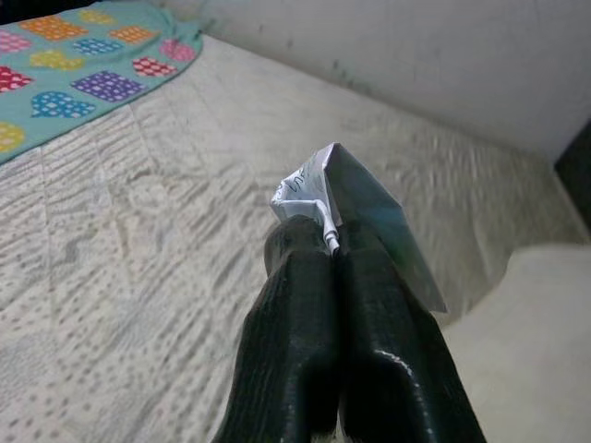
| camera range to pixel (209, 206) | 69.9 cm |
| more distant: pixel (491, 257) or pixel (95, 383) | pixel (491, 257) |
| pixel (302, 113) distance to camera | 110.0 cm |
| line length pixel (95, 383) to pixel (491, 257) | 77.5 cm |
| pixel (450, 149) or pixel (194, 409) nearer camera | pixel (194, 409) |
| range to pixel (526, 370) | 43.2 cm |
